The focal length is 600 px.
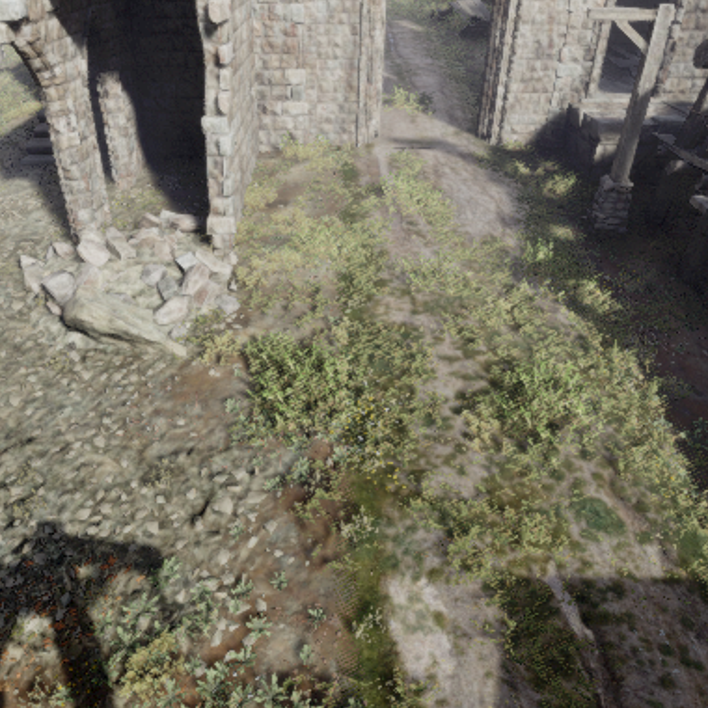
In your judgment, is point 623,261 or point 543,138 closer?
point 623,261

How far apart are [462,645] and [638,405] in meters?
4.78

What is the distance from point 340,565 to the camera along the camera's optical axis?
25.6 feet

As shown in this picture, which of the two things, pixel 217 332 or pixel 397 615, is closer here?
pixel 397 615

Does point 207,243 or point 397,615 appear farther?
point 207,243

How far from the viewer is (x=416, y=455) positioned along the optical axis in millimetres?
8828

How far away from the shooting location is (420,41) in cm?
2453

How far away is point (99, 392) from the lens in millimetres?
9686

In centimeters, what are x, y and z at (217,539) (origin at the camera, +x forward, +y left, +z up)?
(796, 177, -230)

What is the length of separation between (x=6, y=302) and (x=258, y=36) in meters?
9.10

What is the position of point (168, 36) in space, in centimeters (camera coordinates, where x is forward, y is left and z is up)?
(1448, 492, 840)

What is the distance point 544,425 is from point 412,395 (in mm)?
2007

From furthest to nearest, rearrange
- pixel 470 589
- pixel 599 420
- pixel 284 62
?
pixel 284 62 → pixel 599 420 → pixel 470 589

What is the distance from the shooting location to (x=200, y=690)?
6.69 metres

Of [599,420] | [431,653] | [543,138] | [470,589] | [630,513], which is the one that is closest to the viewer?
[431,653]

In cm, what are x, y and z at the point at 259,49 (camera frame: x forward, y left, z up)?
(1476, 251, 812)

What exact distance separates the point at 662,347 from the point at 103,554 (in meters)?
9.54

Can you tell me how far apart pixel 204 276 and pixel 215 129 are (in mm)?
2997

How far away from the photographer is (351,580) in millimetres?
7652

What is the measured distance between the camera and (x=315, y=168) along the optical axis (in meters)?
15.7

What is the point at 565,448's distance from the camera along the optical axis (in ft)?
29.9

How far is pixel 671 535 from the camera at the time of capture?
323 inches

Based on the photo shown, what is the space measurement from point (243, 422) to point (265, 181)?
7.88 m
